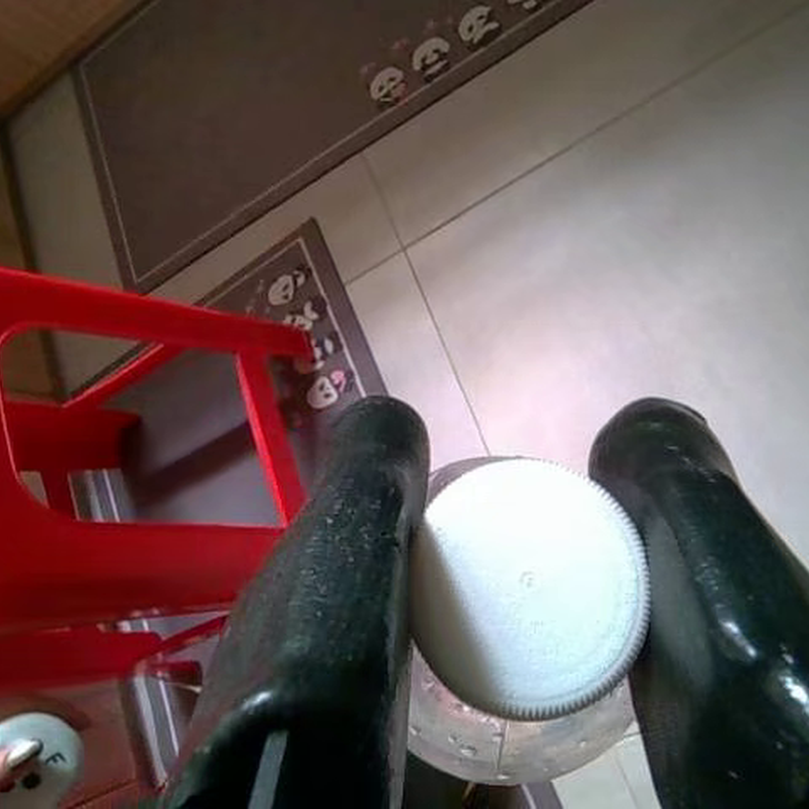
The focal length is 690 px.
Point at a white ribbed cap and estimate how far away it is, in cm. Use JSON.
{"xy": [526, 573], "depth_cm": 7.4}
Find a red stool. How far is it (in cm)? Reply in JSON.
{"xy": [21, 577], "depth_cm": 46.6}
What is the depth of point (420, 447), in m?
0.09
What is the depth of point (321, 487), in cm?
7.4
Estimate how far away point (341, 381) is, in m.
0.87
